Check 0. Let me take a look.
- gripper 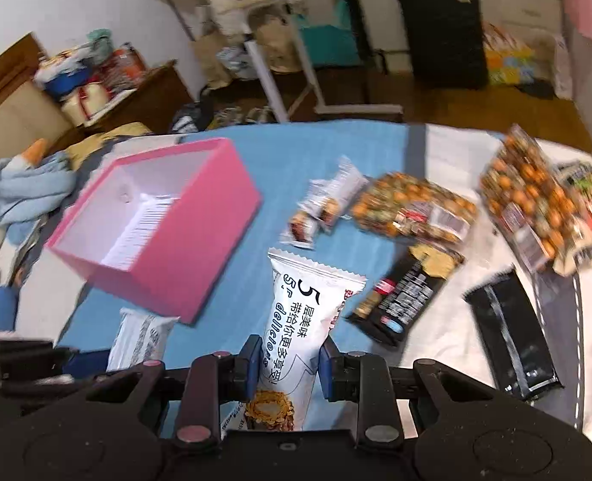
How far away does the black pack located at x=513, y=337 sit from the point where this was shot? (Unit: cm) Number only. 21.2
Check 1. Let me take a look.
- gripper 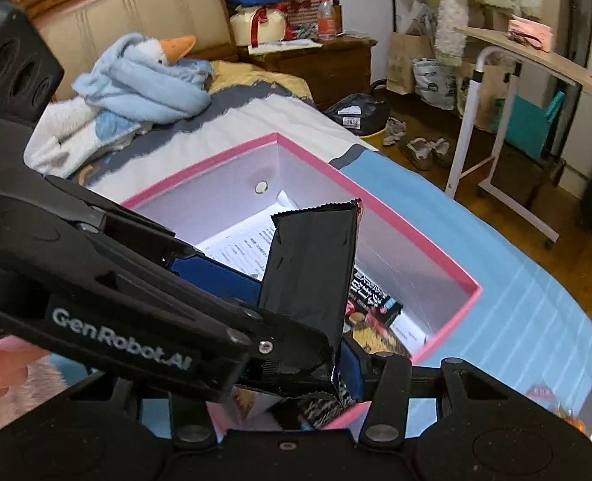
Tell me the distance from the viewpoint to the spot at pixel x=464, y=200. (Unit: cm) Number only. 107.2
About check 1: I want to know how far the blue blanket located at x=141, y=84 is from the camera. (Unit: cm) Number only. 61.5
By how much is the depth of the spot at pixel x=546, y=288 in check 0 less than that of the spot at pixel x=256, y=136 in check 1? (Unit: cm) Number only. 37.2
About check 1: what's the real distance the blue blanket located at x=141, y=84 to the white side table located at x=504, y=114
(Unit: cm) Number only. 108.3
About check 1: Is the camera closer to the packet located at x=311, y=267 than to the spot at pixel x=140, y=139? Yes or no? yes
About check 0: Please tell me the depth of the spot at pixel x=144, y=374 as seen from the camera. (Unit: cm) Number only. 7.7
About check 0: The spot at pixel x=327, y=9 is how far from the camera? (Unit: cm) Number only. 135.4
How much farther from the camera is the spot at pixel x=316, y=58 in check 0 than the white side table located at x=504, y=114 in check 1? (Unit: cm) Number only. 41.8
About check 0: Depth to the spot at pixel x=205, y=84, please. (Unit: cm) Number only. 173.2
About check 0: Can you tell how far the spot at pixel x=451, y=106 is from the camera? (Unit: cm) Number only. 117.6
